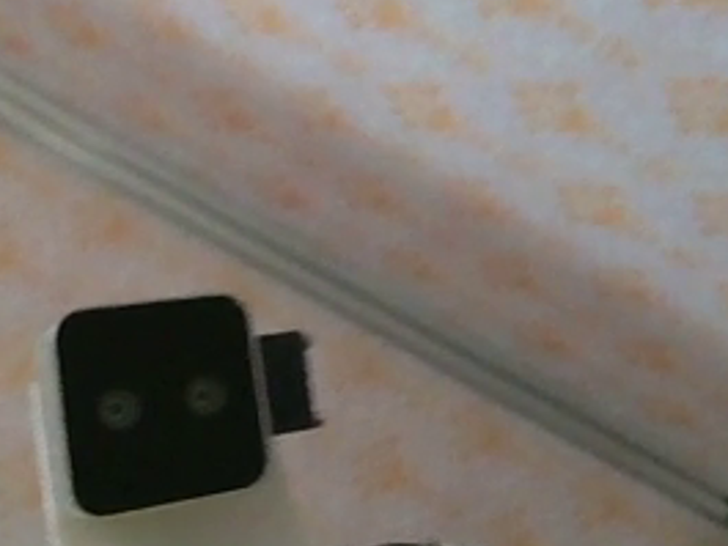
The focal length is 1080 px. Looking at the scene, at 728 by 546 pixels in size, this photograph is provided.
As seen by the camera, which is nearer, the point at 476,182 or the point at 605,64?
the point at 605,64

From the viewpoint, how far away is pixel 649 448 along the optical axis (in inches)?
36.97

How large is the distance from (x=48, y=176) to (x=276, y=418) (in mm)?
726

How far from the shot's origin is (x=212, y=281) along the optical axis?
91.2 cm

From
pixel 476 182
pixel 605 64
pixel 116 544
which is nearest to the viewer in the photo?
pixel 116 544

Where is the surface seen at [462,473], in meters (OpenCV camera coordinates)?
(0.084, 0.168, 0.916)

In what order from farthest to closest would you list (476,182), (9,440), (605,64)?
(9,440), (476,182), (605,64)

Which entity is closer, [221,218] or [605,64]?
[605,64]

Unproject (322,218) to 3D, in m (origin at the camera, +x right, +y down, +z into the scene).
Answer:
(-0.033, -0.045, 0.859)

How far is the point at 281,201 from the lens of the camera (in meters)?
0.868

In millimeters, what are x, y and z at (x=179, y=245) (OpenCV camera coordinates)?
(-155, -24, 914)

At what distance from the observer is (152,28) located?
0.728 m

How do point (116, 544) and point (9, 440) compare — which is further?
point (9, 440)

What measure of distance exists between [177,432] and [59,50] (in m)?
0.660

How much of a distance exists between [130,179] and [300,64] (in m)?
0.274

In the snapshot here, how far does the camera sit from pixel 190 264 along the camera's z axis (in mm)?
911

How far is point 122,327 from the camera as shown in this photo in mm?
220

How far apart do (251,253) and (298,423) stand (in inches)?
26.88

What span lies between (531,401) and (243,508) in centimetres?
72.7

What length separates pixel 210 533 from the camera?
221 millimetres

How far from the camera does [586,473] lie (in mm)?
942

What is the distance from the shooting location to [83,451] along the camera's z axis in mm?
213

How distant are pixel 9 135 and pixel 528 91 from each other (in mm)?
498
